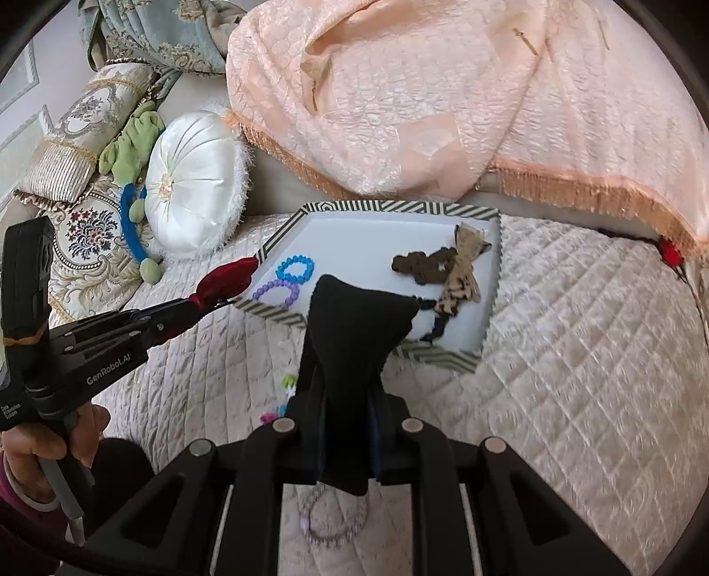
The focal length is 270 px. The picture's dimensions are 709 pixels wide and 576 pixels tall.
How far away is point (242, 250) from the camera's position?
0.51 meters

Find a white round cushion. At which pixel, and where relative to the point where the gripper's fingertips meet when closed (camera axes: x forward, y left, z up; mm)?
(194, 181), offset (326, 302, 283)

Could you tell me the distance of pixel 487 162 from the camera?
291 mm

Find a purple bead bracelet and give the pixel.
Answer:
(275,292)

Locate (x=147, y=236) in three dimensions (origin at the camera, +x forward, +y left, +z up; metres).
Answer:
(0.613, 0.557, 0.189)

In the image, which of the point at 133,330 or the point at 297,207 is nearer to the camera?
the point at 133,330

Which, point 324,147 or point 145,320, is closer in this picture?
point 145,320

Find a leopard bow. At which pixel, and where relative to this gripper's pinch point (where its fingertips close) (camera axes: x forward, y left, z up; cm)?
[463,270], offset (12.4, -12.1, 6.9)

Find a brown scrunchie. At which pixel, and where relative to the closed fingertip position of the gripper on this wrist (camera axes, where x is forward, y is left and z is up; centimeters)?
(421, 265), offset (16.9, -8.9, 7.9)

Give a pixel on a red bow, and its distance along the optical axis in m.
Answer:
[226,278], 0.193 m

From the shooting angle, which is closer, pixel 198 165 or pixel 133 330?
pixel 133 330

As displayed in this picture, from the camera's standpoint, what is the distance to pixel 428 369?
0.772ft

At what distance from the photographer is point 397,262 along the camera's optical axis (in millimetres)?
310

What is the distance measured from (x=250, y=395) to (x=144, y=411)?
0.637 ft

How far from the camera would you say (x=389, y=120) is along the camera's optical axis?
343mm

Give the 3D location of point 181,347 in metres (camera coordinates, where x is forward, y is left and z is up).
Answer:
(0.362, 0.248, -0.068)

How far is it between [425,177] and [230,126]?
415 millimetres

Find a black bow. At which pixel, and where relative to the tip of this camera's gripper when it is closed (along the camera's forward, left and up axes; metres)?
(354, 328), offset (-0.005, -0.005, 0.025)

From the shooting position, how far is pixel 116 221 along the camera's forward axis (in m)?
0.56

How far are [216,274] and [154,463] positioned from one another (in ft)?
0.86

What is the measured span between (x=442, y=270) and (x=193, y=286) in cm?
44.7

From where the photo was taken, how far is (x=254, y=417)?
24.9cm

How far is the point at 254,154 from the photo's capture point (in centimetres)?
50.4
